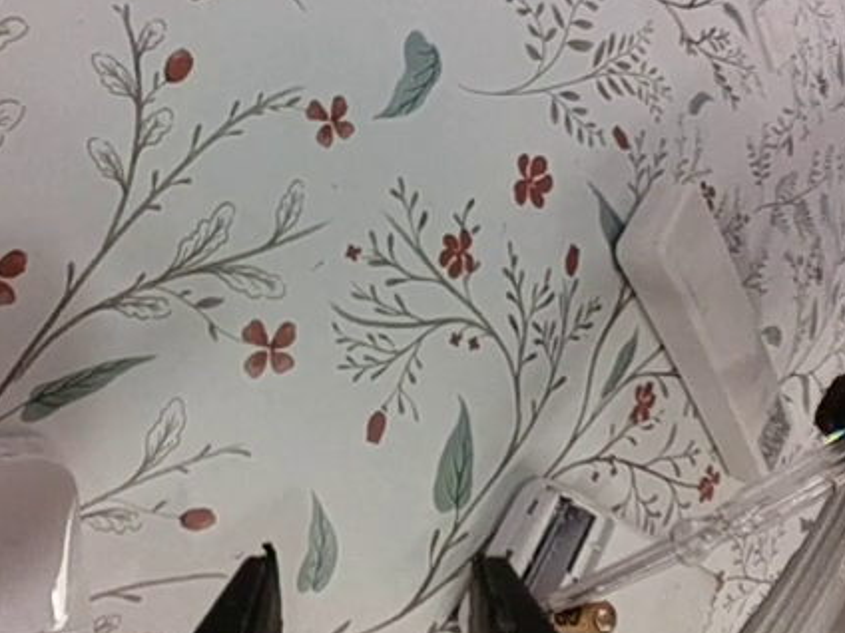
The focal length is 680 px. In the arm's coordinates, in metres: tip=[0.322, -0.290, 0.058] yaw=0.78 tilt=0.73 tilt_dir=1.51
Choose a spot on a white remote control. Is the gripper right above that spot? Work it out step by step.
White remote control: at (568, 544)
Going straight down, the gripper lands at: (228, 477)
Gap right in the image ≈ 0.096 m
Gap up in the image ≈ -0.036 m
Image right, in the arm's axes = (cos(yaw), sin(yaw)) = (cos(0.78), sin(0.78)) = (0.711, 0.703)
Image up, in the arm's axes = (-sin(yaw), cos(yaw)) = (-0.703, 0.711)
Move = gap right × image right + gap up × image up = 0.096 × (0.711, 0.703) + (-0.036) × (-0.703, 0.711) = (0.094, 0.042) m
Goal = tip + move = (0.322, -0.290) + (0.094, 0.042) = (0.416, -0.248) m
Distance to move = √(0.094² + 0.042²) = 0.103 m
Lined up (within 0.02 m)? 0.103 ≥ 0.02, so no
